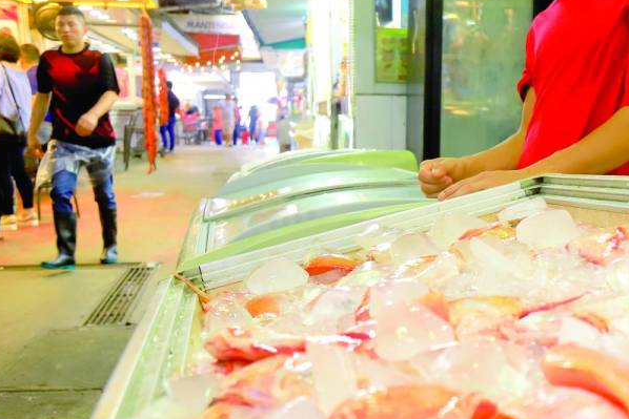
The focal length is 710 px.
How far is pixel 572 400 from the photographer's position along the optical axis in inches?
25.0

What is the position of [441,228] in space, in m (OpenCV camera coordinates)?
(0.27, 0.04, 1.51)

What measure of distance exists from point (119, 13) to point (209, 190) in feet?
35.4

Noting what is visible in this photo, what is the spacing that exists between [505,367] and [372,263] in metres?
0.62

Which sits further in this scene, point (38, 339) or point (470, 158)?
point (38, 339)

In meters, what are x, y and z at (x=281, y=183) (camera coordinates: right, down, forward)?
(-0.11, -0.09, 2.70)

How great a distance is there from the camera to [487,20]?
5.71 m

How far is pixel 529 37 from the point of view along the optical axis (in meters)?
2.48

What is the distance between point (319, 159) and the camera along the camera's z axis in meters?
3.09

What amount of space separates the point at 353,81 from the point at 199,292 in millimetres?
5244

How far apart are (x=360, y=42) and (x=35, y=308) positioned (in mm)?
3368

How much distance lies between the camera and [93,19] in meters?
21.0

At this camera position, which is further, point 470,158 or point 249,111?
point 249,111

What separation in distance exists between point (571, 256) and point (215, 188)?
10.6m

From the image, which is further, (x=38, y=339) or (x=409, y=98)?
(x=409, y=98)

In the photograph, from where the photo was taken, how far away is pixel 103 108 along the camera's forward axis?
555cm

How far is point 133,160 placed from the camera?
2048 cm

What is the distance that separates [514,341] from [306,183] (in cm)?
169

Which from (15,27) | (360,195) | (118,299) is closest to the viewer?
(360,195)

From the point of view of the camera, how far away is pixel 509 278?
3.65ft

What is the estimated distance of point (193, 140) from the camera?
35113 mm

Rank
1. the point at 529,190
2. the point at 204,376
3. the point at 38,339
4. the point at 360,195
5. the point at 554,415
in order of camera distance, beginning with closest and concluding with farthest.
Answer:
1. the point at 554,415
2. the point at 204,376
3. the point at 529,190
4. the point at 360,195
5. the point at 38,339

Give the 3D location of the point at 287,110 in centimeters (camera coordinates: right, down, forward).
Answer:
(-98, -396, 3001)
